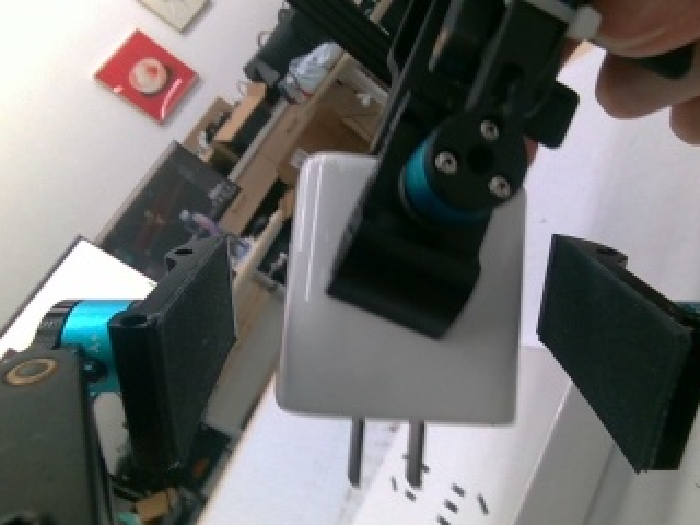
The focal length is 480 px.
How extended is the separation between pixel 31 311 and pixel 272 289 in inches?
35.40

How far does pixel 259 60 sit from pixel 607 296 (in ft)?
9.133

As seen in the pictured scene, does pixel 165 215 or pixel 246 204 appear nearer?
pixel 165 215

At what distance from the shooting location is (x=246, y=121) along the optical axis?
2663 mm

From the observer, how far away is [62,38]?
2757 millimetres

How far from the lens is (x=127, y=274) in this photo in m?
1.831

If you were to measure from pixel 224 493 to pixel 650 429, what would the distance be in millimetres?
467

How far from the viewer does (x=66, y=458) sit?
0.049 meters

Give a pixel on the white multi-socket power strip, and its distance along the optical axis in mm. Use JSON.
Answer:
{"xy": [585, 469], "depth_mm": 165}

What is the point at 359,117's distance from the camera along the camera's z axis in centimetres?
271.2

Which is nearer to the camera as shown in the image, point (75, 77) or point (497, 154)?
point (497, 154)

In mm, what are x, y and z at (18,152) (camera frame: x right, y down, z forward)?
(-1835, -612, 2591)

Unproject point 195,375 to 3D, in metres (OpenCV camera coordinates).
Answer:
(-0.028, 0.021, 0.086)

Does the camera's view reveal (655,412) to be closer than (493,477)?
Yes

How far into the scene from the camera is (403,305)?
89 millimetres

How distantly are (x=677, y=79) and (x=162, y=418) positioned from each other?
0.476ft

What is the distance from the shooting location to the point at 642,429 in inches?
3.01

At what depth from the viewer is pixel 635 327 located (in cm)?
7.8
